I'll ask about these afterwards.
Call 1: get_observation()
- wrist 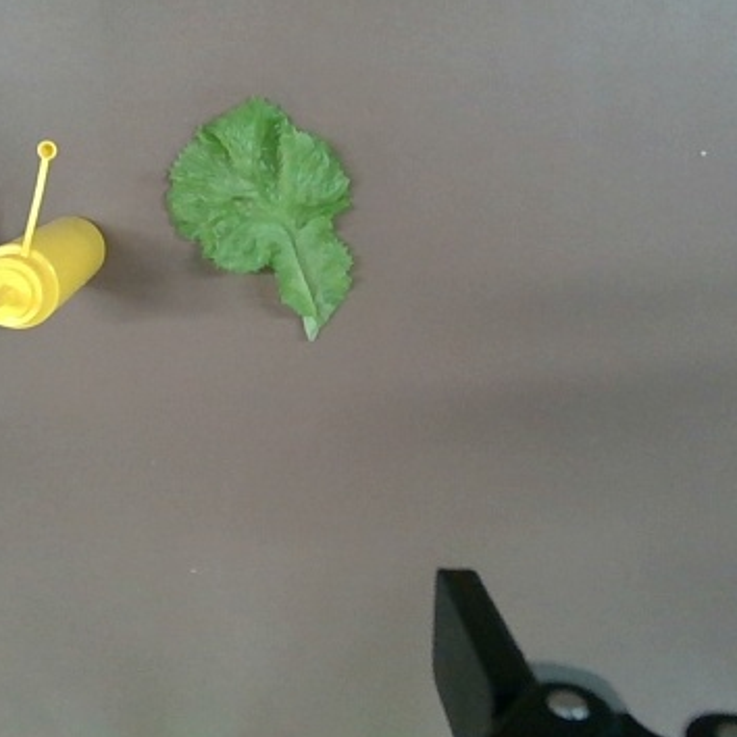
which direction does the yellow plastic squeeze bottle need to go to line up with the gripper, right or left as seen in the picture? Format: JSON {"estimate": "right"}
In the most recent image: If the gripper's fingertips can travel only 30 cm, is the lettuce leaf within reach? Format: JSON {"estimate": false}
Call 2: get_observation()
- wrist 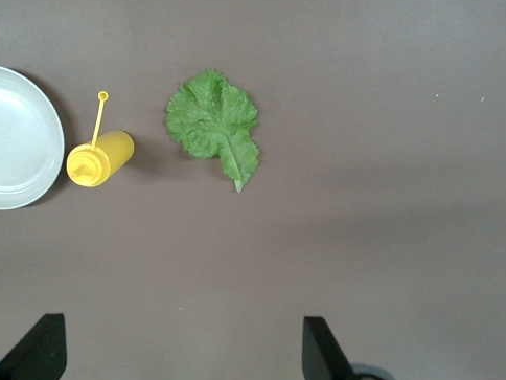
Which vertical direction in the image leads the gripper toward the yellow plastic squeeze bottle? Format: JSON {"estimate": "up"}
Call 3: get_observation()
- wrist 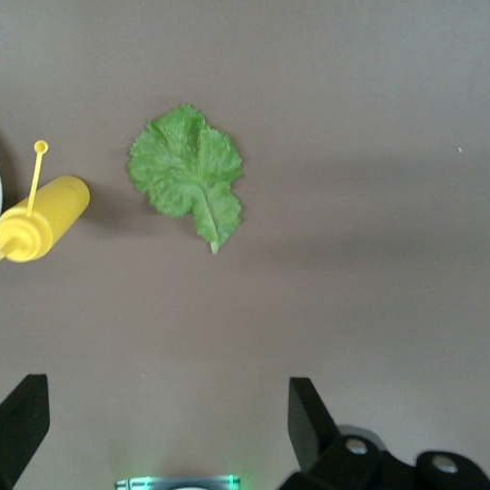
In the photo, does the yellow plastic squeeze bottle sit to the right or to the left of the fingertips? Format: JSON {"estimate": "left"}
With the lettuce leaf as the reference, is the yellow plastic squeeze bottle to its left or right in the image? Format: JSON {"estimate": "left"}
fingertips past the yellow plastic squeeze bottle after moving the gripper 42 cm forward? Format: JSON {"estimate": true}
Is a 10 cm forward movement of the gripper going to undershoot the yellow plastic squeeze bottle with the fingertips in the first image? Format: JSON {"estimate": true}
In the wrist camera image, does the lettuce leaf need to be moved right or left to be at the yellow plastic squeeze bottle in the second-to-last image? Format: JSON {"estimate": "left"}
